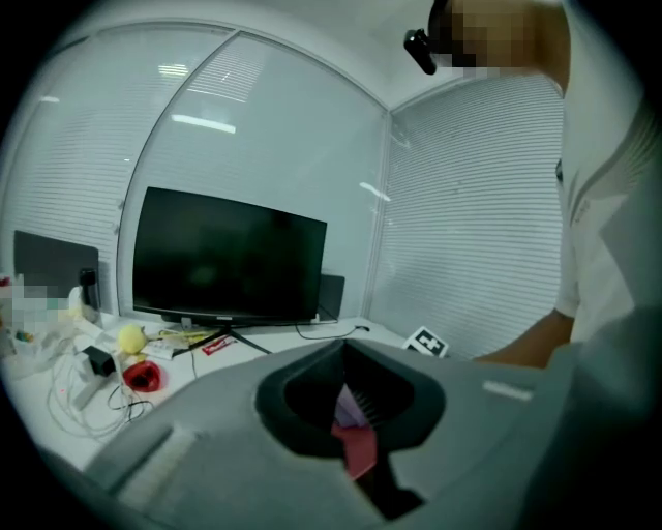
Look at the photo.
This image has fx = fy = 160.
What is the distance between the spot at pixel (452, 350) and the spot at pixel (331, 136), measured point to point (centimeters)? Just the number.
129.6

Of the spot at pixel (331, 136) and the spot at pixel (479, 299), which lies nearer to the camera?
spot at pixel (479, 299)

the spot at pixel (452, 350) further from lens than the spot at pixel (435, 147)
no

Find the depth of the spot at pixel (296, 212). (in centimeters) Just the number.
72.1

I want the one farther from the camera, the spot at pixel (205, 221) or the spot at pixel (439, 143).
spot at pixel (439, 143)

